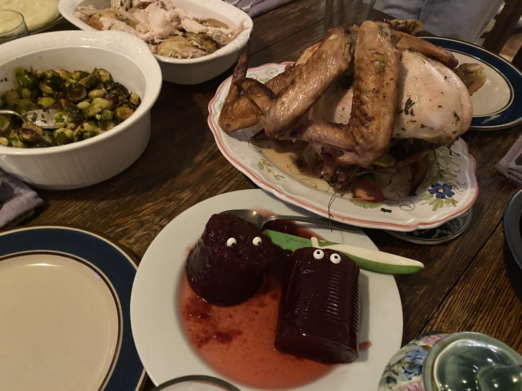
How far is the knife with green handle seen at 350,251 located from the metal spoon seen at 312,220?
A: 0.065 metres
B: 0.032 metres
C: 0.016 metres
A: 0.065 metres
how wide the round cranberry sauce mound seen at 320,306 is?
A: 0.245 metres
B: 0.135 metres
C: 0.075 metres
D: 0.442 metres
C: 0.075 metres
How far do you reckon the round cranberry sauce mound seen at 320,306 is from the spoon handle seen at 314,221?
A: 0.128 metres
B: 0.333 metres
C: 0.207 metres
D: 0.537 metres
A: 0.128 metres
How long is it, the knife with green handle seen at 350,251?
A: 0.038 metres
B: 0.172 metres
C: 0.081 metres
D: 0.018 metres
B: 0.172 metres
